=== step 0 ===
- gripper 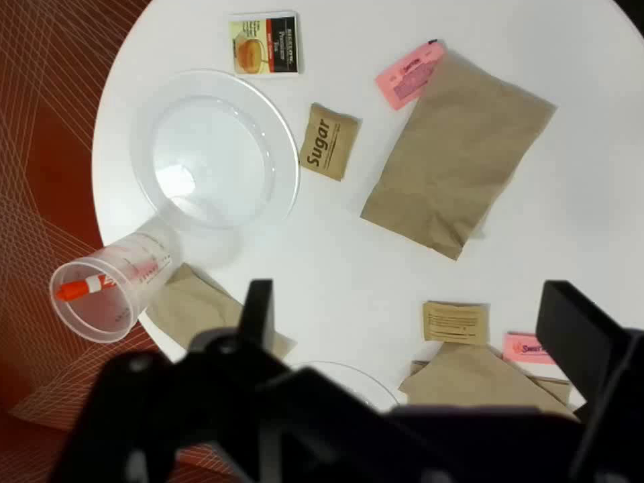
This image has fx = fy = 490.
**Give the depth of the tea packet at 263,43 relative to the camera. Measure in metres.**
0.447 m

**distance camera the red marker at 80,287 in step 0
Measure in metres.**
0.498 m

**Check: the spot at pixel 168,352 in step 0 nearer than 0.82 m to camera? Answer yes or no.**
yes

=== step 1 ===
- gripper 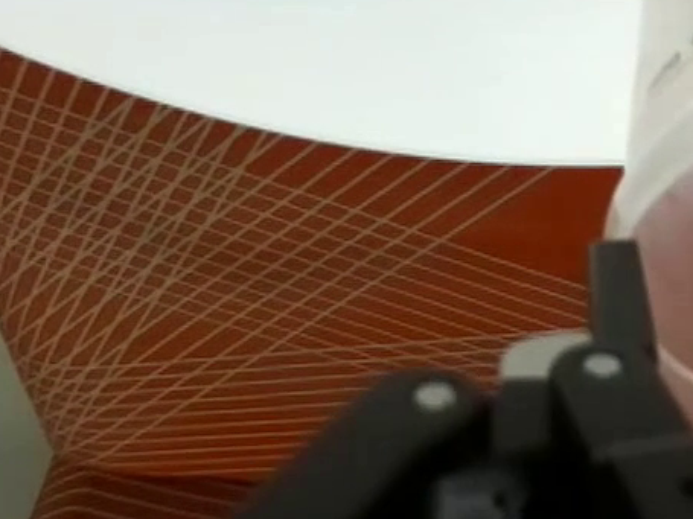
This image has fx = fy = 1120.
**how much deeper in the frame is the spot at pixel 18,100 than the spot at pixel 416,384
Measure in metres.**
0.533 m

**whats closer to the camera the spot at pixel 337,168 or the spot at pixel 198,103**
the spot at pixel 198,103

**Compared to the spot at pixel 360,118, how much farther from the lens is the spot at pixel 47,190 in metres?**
0.402 m

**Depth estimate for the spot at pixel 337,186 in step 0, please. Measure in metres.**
0.492 m

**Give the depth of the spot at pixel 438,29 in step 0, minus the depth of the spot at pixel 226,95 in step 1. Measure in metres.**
0.115 m

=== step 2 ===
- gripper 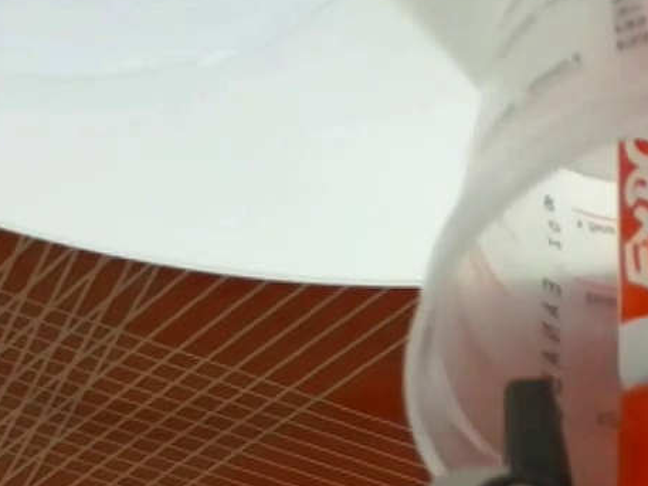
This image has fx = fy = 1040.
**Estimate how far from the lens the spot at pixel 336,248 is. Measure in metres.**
0.272 m

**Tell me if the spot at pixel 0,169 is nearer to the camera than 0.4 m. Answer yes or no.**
yes

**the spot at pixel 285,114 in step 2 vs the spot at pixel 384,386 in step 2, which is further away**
the spot at pixel 384,386 in step 2

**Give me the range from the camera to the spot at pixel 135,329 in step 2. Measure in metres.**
0.631 m

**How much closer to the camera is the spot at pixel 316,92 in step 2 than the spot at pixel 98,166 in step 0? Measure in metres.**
0.295 m

